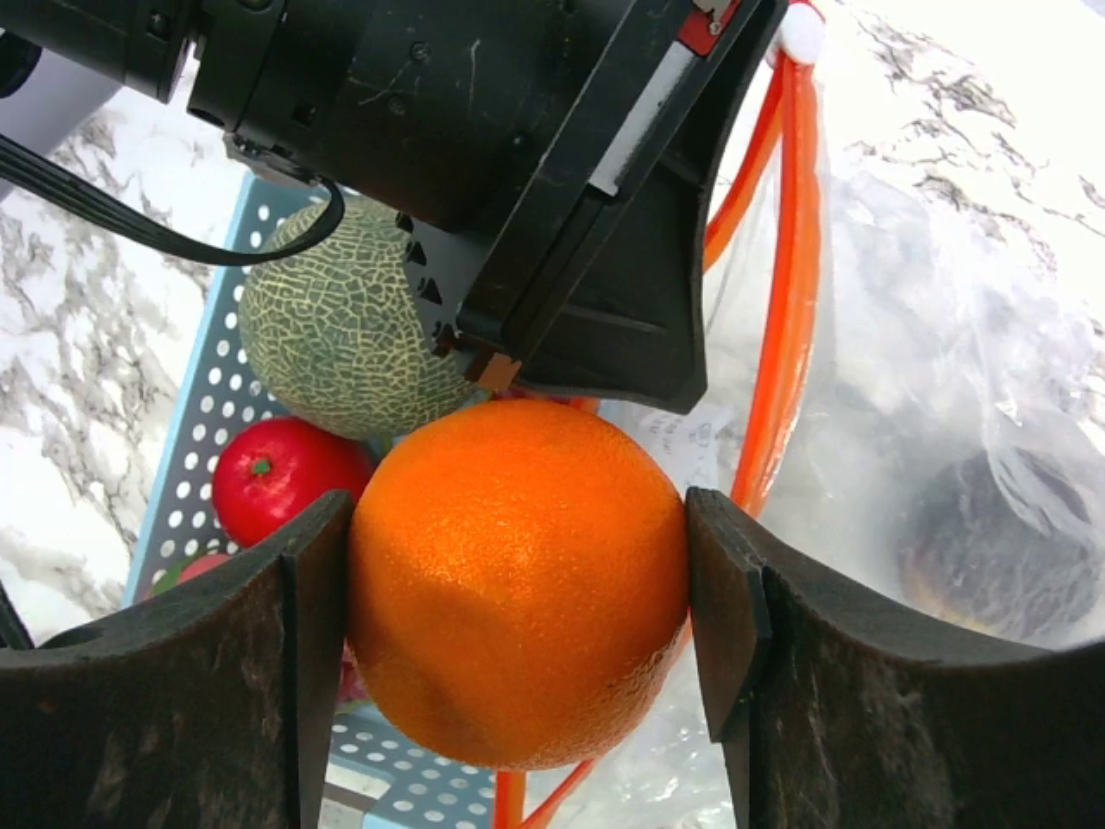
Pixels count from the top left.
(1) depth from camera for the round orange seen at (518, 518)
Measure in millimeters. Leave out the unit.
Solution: 115
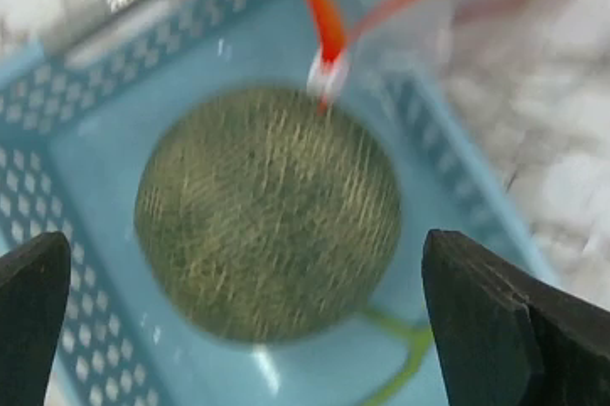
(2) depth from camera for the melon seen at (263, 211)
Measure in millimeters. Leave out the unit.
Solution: 256
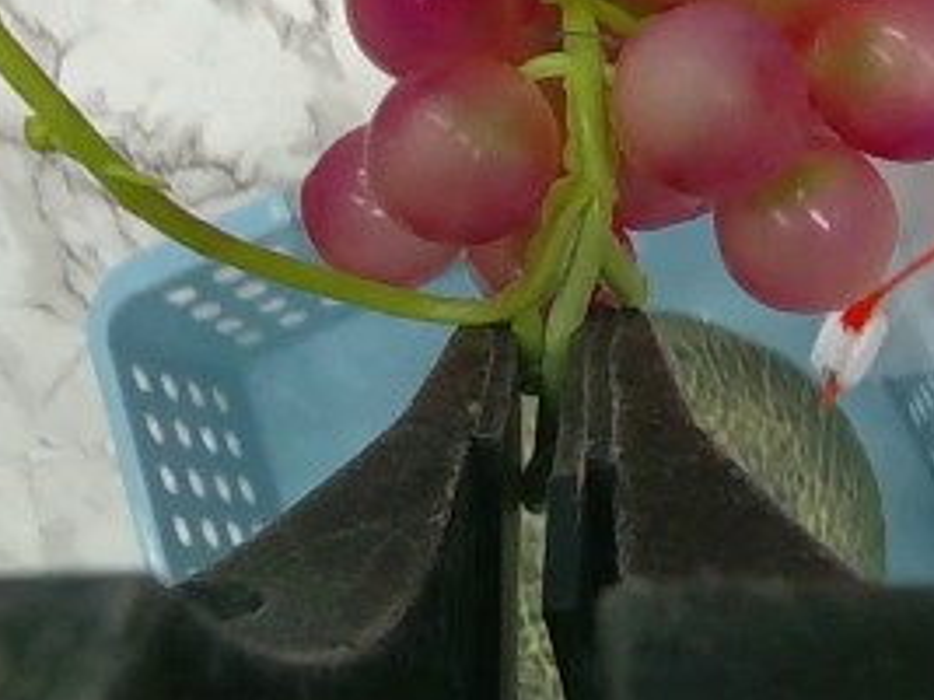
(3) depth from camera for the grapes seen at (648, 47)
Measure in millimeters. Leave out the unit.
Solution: 140
